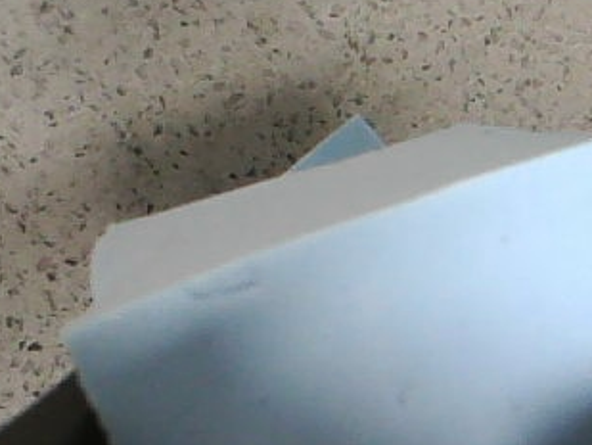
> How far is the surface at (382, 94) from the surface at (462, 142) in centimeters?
12.8 centimetres
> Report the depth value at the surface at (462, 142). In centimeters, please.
12.0 centimetres
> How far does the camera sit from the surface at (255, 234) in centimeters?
10.0 centimetres
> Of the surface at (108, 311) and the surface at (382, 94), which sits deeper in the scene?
The surface at (382, 94)
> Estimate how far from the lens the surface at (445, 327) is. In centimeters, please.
9.7 centimetres
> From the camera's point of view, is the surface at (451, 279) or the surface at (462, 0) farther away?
The surface at (462, 0)
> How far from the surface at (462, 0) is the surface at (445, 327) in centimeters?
17.0 centimetres
